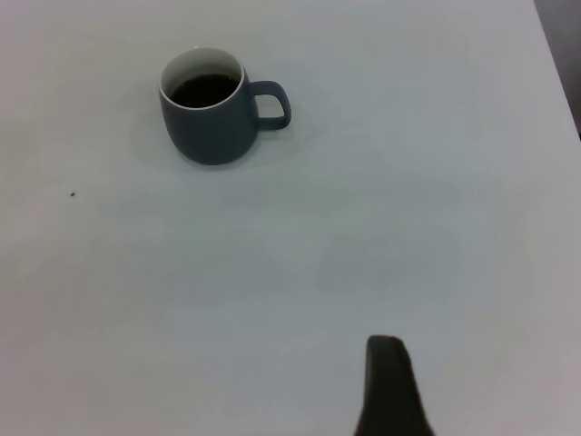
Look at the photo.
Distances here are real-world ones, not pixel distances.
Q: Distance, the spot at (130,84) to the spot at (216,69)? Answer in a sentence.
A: The spot at (216,69) lies at a distance from the spot at (130,84) of about 0.130 metres.
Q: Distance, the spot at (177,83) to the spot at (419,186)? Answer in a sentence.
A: The spot at (419,186) lies at a distance from the spot at (177,83) of about 0.271 metres.
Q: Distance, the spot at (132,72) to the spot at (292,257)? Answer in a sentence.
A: The spot at (292,257) lies at a distance from the spot at (132,72) of about 0.308 metres.
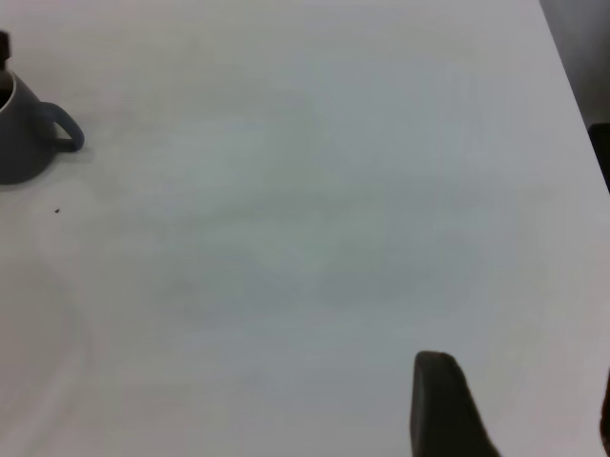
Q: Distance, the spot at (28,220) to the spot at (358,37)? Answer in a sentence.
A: The spot at (358,37) lies at a distance from the spot at (28,220) of about 0.409 metres.
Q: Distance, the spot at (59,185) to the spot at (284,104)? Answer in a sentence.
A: The spot at (284,104) lies at a distance from the spot at (59,185) of about 0.245 metres.
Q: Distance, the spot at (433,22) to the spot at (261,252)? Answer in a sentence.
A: The spot at (261,252) lies at a distance from the spot at (433,22) of about 0.358 metres.
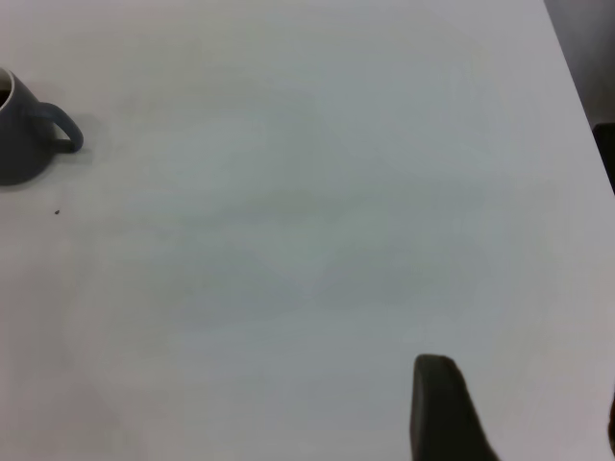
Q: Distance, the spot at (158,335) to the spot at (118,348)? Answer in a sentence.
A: The spot at (118,348) lies at a distance from the spot at (158,335) of about 0.034 metres.
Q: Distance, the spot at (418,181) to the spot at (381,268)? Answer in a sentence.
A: The spot at (381,268) lies at a distance from the spot at (418,181) of about 0.103 metres.
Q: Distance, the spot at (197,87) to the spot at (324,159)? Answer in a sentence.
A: The spot at (324,159) lies at a distance from the spot at (197,87) of about 0.168 metres.
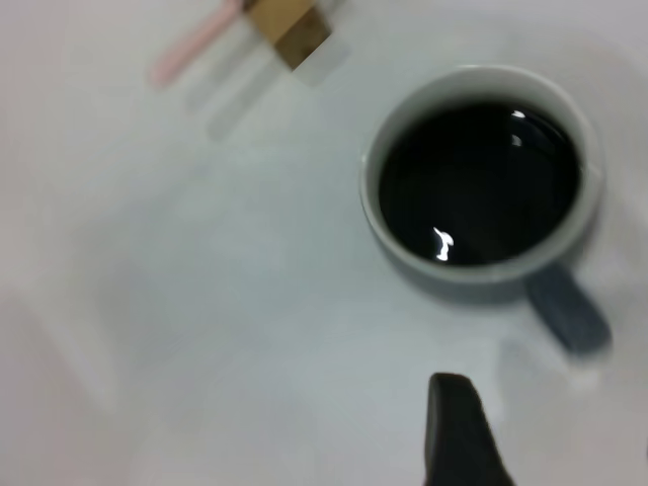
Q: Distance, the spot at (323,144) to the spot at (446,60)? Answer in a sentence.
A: The spot at (446,60) lies at a distance from the spot at (323,144) of about 0.084 metres.
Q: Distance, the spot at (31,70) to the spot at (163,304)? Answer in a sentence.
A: The spot at (163,304) lies at a distance from the spot at (31,70) of about 0.212 metres.
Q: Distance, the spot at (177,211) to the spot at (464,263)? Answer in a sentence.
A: The spot at (464,263) lies at a distance from the spot at (177,211) of about 0.180 metres.
